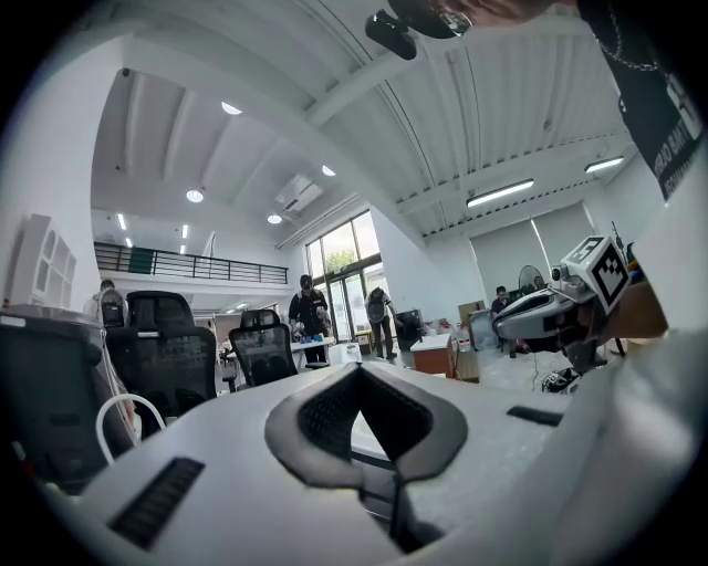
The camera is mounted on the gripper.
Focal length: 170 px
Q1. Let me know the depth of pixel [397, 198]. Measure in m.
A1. About 2.5 m from the camera.

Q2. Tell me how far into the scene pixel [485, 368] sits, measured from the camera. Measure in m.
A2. Maybe 2.1 m.

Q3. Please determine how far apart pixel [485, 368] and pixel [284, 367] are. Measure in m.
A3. That's roughly 2.9 m.

